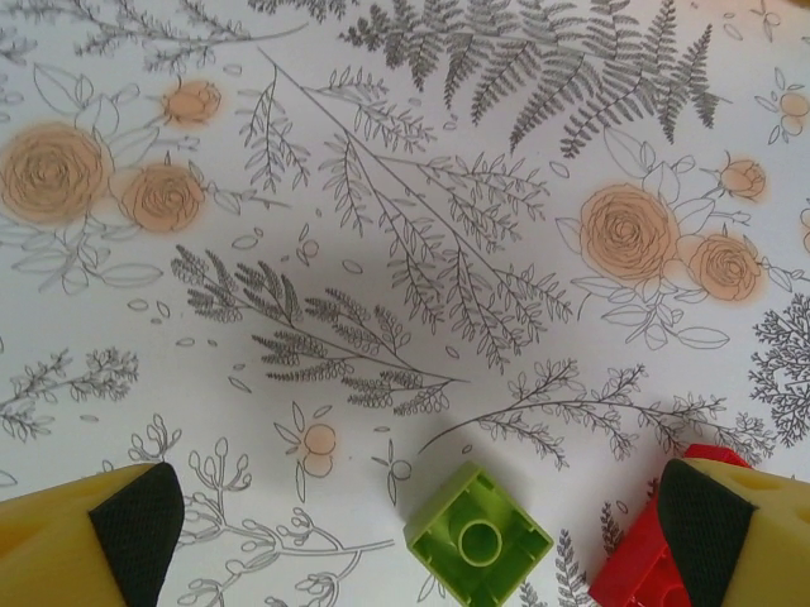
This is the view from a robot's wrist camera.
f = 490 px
Suppose a robot labels objects in order along a horizontal pass, and the light green lego located at (479, 540) gets a later label than the red brick located at (633, 572). Did it start at the right or left?
A) right B) left
A)
Were the red brick located at (633, 572) and the light green lego located at (479, 540) swapped, would the camera then see the light green lego located at (479, 540) to the right or left of the red brick located at (633, 572)?
A) right B) left
A)
